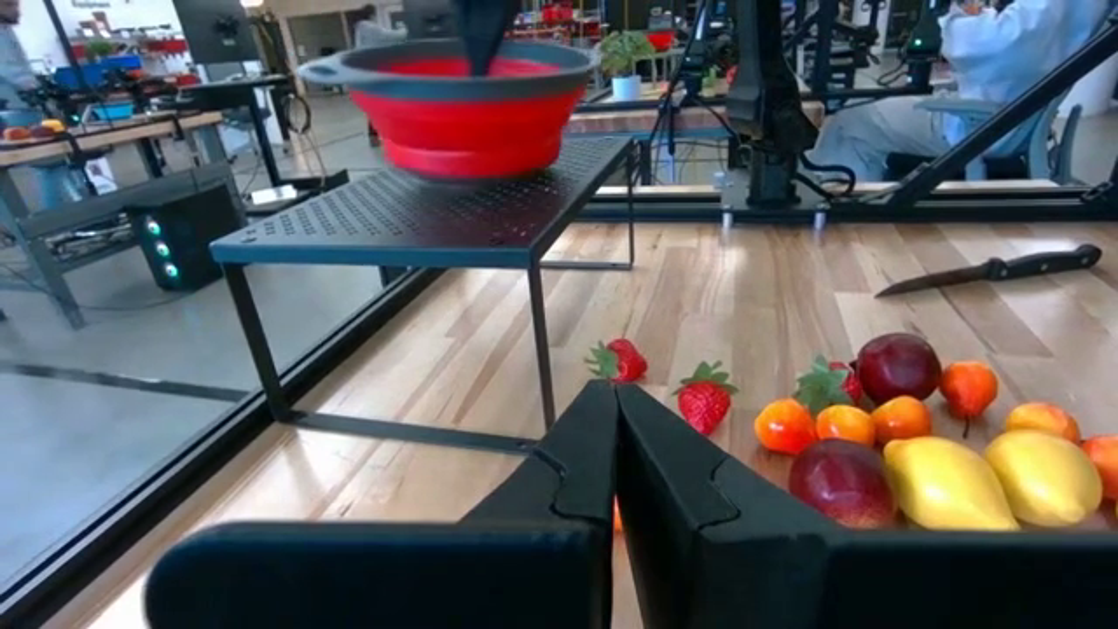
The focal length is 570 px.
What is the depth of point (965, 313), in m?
0.49
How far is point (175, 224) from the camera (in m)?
2.97
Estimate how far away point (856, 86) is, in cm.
226.4
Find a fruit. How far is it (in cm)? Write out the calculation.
Location: (1042, 465)
Opposite edges: (1006, 495), (1086, 455)
Apparent span = √((1086 - 1006)² + (495 - 455)²) = 89 px
Real span ≈ 4.4 cm
Depth = focal length × real span / apparent span = 570 × 4.4 / 89 = 28.2 cm
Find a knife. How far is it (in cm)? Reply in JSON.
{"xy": [1000, 269], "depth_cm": 53.9}
